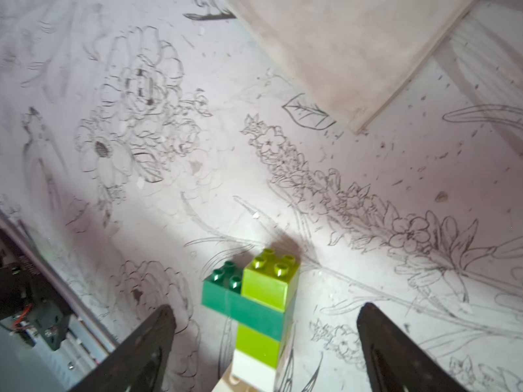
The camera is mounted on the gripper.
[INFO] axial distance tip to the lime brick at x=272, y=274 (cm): 4.4
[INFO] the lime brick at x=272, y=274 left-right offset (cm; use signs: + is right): 0.3
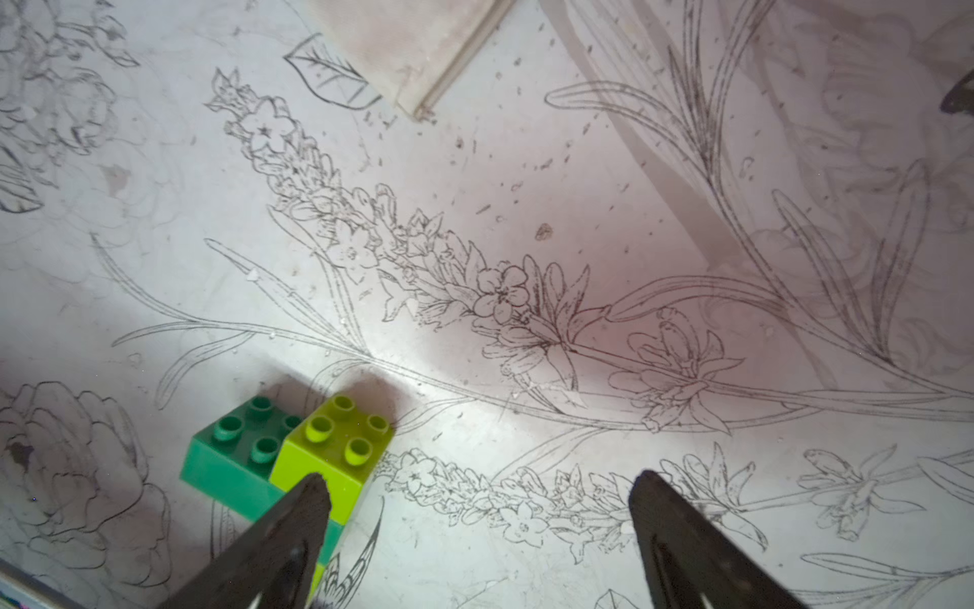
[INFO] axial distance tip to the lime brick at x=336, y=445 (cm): 2.5
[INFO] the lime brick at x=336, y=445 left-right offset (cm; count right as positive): -5.2
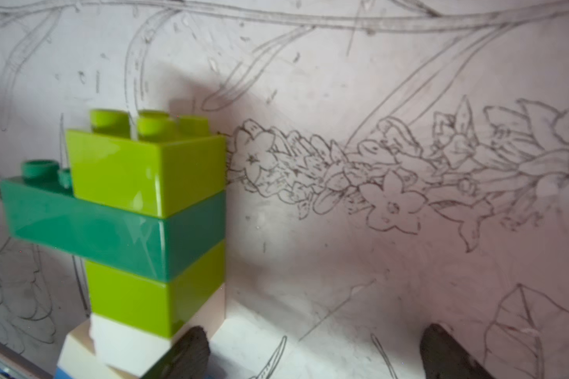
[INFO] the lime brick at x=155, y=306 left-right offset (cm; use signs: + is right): -4.9
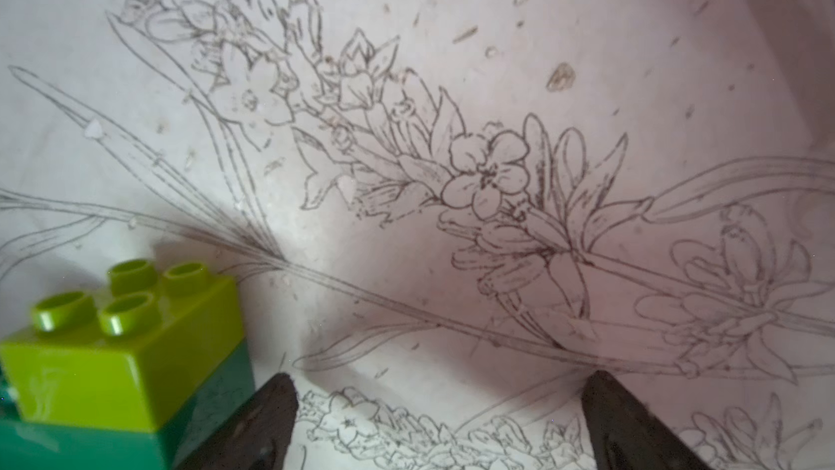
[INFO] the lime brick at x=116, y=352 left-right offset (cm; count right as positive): -6.6
